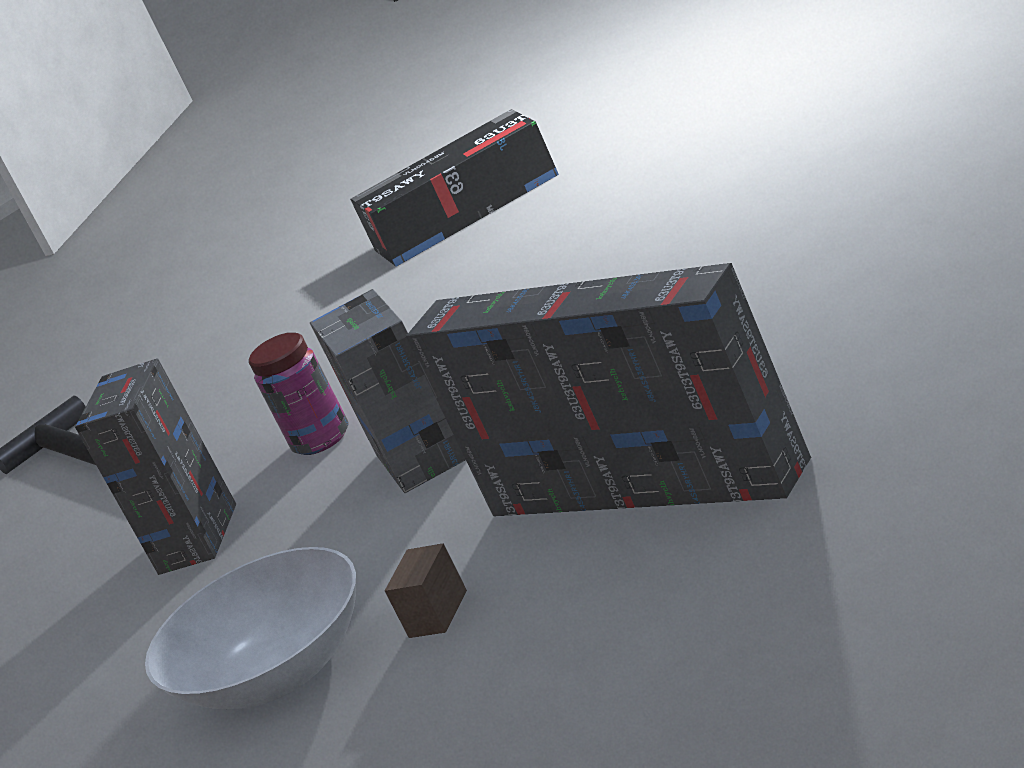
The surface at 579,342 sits 193 cm from the camera.
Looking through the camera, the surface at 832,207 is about 235 cm away.
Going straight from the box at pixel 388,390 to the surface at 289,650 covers 26 cm.
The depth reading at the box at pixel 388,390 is 216 cm.
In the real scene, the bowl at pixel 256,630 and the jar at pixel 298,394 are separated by 31 cm, point to point.
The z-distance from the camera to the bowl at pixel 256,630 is 207 cm.
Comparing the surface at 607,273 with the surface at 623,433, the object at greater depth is the surface at 607,273.
